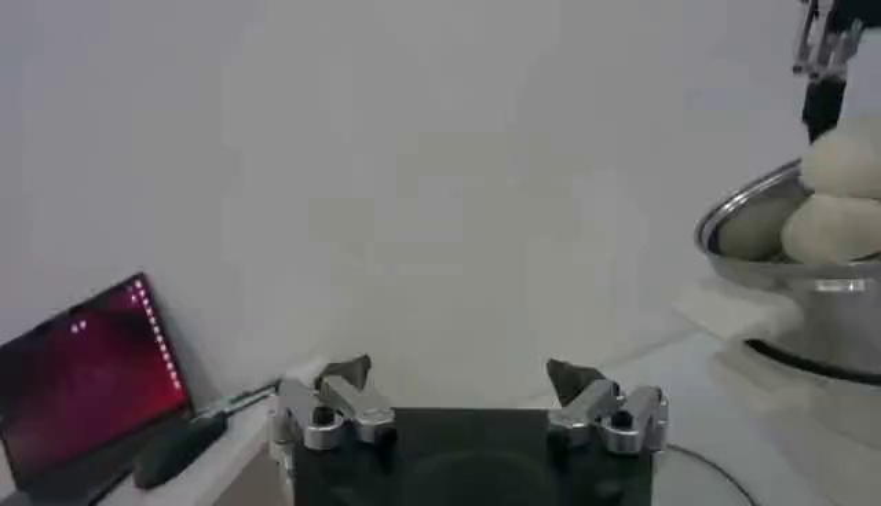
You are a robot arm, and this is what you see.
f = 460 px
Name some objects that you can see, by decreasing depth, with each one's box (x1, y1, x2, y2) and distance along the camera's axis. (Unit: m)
black laptop: [0, 274, 193, 506]; 0.769 m
white steamed bun: [782, 194, 881, 264]; 0.366 m
white steamed bun: [801, 116, 881, 199]; 0.283 m
metal steamer pot: [695, 161, 881, 385]; 0.253 m

